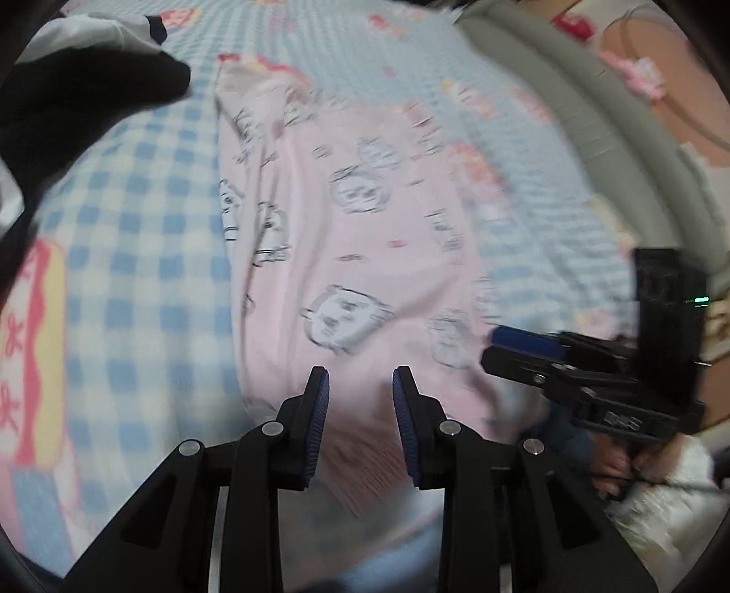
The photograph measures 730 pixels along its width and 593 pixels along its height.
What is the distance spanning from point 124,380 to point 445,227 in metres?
0.25

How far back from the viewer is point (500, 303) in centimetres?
24.4

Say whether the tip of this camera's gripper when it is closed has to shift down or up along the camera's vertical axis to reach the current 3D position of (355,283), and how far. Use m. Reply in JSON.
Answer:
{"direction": "up", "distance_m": 0.047}

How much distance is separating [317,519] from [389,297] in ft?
0.45

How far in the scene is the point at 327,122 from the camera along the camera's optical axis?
0.734ft

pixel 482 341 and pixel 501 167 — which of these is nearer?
pixel 482 341

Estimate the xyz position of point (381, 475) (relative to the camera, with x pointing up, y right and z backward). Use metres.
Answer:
(-0.093, 0.012, -0.132)

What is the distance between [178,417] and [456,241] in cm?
24.1

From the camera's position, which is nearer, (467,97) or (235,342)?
(235,342)

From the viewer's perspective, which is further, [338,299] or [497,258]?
[497,258]

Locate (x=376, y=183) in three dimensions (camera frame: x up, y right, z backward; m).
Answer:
(0.098, 0.014, -0.215)

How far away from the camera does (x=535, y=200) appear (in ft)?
1.33

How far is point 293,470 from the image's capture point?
0.06m

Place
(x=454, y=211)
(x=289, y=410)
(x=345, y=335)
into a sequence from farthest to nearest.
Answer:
(x=454, y=211) > (x=345, y=335) > (x=289, y=410)

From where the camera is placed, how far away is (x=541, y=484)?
0.05 meters

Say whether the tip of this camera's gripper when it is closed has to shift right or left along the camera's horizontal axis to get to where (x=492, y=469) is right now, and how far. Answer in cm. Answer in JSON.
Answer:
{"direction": "right", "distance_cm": 3.5}

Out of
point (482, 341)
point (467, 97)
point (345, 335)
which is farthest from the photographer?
point (467, 97)

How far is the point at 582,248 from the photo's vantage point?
35.9cm

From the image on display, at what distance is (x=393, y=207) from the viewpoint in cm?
21.2

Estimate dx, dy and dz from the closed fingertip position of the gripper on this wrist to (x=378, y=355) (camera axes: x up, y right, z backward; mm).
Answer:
(6, 11, -26)

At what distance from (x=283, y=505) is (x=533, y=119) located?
902 millimetres

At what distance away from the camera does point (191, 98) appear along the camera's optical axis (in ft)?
0.50

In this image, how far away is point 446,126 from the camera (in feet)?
1.34

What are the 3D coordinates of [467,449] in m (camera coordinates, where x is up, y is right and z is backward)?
(-0.039, 0.029, -0.065)

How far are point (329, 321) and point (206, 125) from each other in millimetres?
171

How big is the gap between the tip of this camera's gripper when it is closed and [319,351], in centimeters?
2.6

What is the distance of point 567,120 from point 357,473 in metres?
1.03
